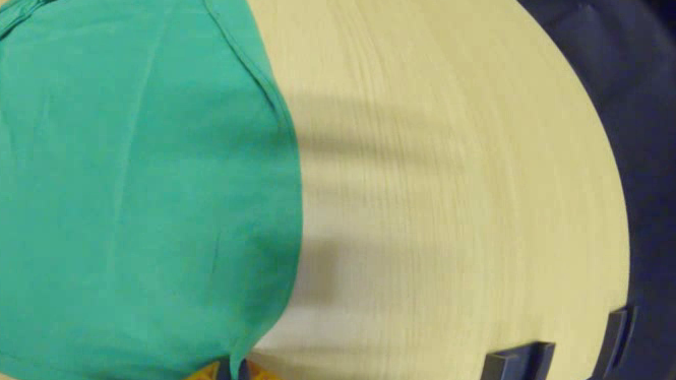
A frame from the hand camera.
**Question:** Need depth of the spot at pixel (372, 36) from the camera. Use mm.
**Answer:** Approx. 218 millimeters

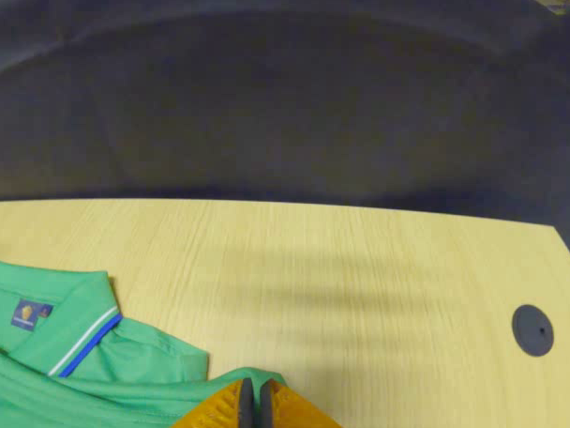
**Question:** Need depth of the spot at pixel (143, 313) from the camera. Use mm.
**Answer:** Approx. 176 millimeters

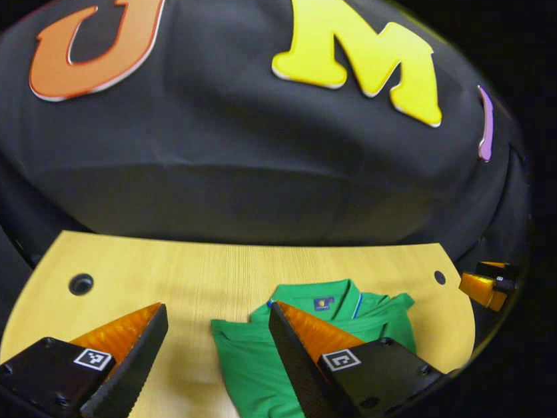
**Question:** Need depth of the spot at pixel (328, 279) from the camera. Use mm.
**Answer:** Approx. 352 millimeters

